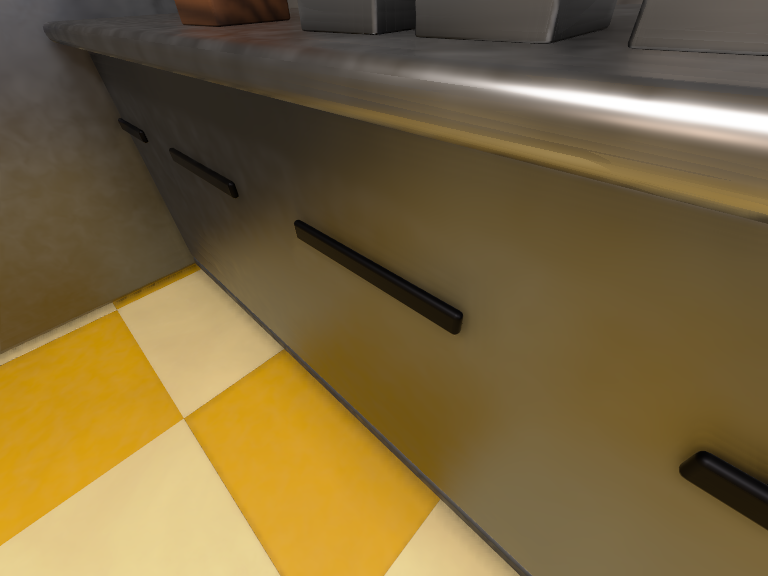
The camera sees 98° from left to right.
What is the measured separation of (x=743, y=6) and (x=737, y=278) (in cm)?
15.3

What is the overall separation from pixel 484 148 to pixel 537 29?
114mm

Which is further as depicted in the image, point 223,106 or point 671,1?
point 223,106

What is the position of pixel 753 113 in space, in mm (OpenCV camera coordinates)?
(143, -68, 131)

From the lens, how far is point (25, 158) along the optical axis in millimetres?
1067

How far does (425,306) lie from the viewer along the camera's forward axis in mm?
449

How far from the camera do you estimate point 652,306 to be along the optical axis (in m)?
0.263

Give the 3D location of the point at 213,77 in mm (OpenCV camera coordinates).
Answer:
(-208, -257, 411)

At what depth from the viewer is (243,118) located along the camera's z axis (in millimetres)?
572

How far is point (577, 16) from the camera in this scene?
0.259 m

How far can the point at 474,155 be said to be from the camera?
30.5 cm

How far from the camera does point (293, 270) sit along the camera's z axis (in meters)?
0.762

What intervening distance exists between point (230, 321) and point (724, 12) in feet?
4.671

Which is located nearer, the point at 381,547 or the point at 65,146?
the point at 381,547

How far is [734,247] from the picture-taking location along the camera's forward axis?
0.211 m

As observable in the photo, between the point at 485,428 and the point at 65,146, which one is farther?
the point at 65,146

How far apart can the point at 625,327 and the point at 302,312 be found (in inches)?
28.08

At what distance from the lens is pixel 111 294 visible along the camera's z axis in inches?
55.66

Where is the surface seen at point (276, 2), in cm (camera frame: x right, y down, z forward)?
(-18.2, -48.2, 57.0)

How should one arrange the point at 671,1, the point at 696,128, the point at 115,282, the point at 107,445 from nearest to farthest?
the point at 696,128 → the point at 671,1 → the point at 107,445 → the point at 115,282

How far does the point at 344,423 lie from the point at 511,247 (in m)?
0.847

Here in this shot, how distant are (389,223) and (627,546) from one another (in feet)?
1.677

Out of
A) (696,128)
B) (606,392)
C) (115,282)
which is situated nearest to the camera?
(696,128)
